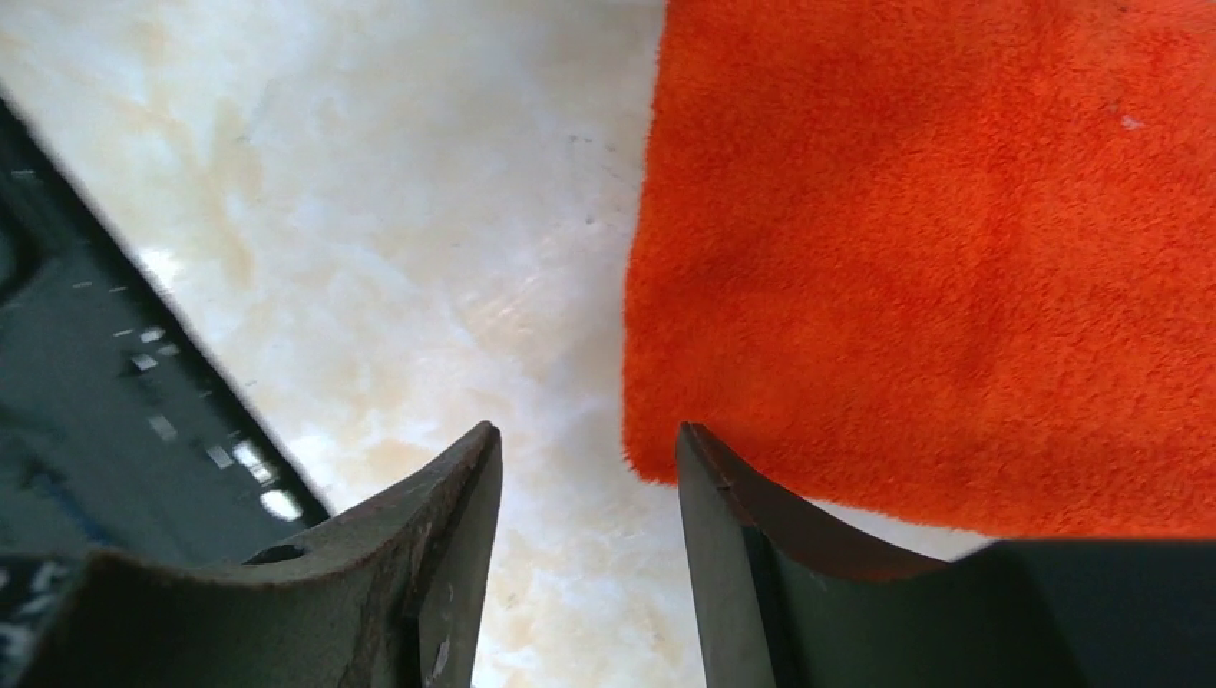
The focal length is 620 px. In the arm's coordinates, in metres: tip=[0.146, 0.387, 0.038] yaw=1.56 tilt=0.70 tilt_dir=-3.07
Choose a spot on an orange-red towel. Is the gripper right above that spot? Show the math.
Orange-red towel: pixel (922, 287)
Spot straight below the gripper: (600, 402)
Gap right in the image ≈ 0.079 m
Gap up in the image ≈ 0.036 m
Image right, in the arm's axes = (cos(yaw), sin(yaw)) = (cos(1.56), sin(1.56)) = (0.011, 1.000)
Image up, in the arm's axes = (-sin(yaw), cos(yaw)) = (-1.000, 0.011)
Move = gap right × image right + gap up × image up = 0.079 × (0.011, 1.000) + 0.036 × (-1.000, 0.011) = (-0.035, 0.079) m
Goal = tip + move = (0.146, 0.387) + (-0.035, 0.079) = (0.111, 0.466) m
Distance to move = √((-0.035)² + 0.079²) = 0.086 m
Lined up (within 0.02 m)? 0.086 ≥ 0.02, so no
